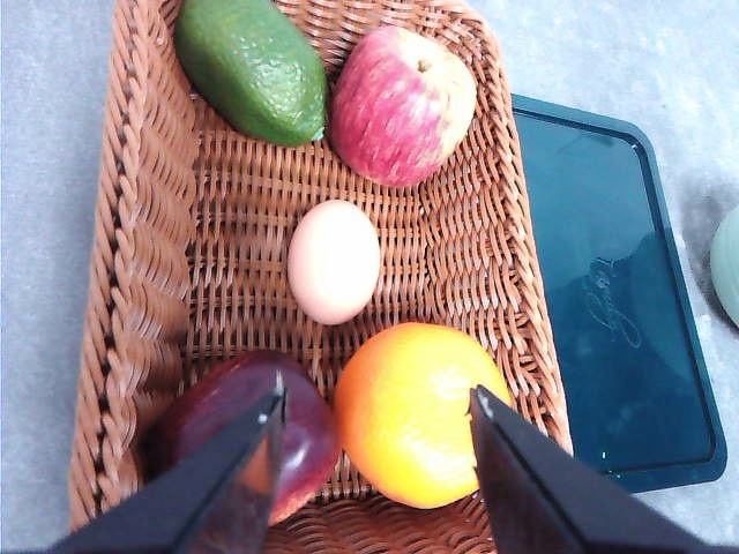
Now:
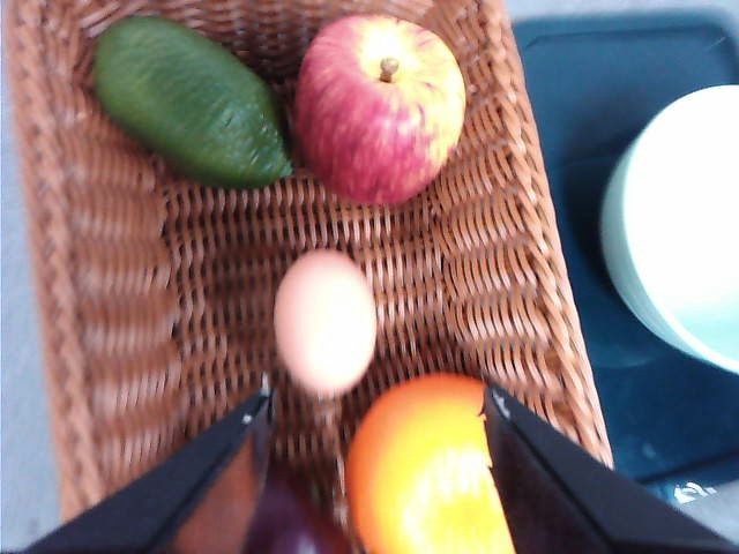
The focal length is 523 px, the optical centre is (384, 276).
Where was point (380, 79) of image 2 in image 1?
[419, 69]
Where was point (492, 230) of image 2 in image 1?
[477, 221]
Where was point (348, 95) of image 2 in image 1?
[396, 69]
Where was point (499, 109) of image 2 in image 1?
[492, 128]
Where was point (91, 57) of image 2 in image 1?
out of view
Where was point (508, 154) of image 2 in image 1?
[497, 160]
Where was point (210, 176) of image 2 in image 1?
[259, 117]
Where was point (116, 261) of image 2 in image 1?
[164, 160]
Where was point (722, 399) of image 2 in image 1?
[637, 419]
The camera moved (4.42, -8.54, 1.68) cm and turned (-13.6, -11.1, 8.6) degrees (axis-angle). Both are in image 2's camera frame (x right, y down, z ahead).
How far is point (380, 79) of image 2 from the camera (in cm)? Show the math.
In image 1: (419, 69)
Lens distortion: small
Corrected for the turn = (419, 69) rotated by (13.6, 11.1, -8.6) degrees = (488, -114)
Shift in y = -114 - 79 = -193 px
Pixels from centre = -114 - 276 = -390 px
Depth = (focal length * move down - pixels from centre * move ahead) / shift = (523 * (-8.54) - (-390) * 1.68) / (-193) = (-4466.42 - (-655.2)) / (-193) = -3811.22 / (-193) = 19.7 cm
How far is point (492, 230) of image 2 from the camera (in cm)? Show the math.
In image 1: (477, 221)
Lens distortion: small
Corrected for the turn = (477, 221) rotated by (13.6, 11.1, -8.6) degrees = (575, 59)
Shift in y = 59 - 230 = -171 px
Pixels from centre = 59 - 276 = -217 px
Depth = (focal length * move down - pixels from centre * move ahead) / shift = (523 * (-8.54) - (-217) * 1.68) / (-171) = (-4466.42 - (-364.56)) / (-171) = -4101.86 / (-171) = 24.0 cm
